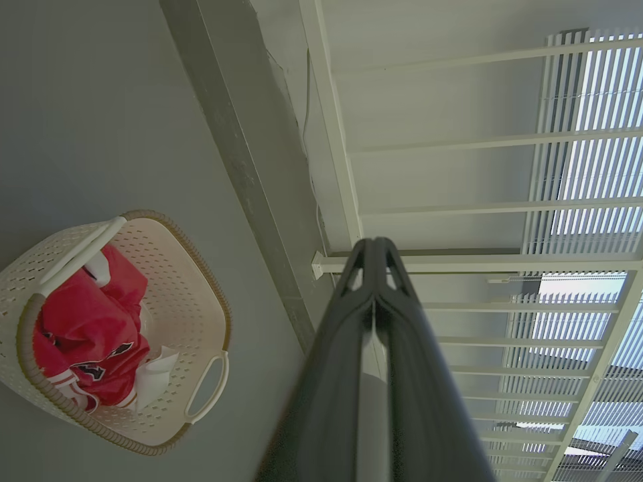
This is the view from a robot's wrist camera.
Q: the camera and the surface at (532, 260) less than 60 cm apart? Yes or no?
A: no
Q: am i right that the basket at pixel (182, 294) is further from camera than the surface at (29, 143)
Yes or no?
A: yes
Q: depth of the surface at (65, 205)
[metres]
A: 0.478 m
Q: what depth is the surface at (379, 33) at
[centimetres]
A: 87.7 cm
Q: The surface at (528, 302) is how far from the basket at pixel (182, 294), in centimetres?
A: 113.9 cm
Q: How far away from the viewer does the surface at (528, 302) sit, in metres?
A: 1.117 m
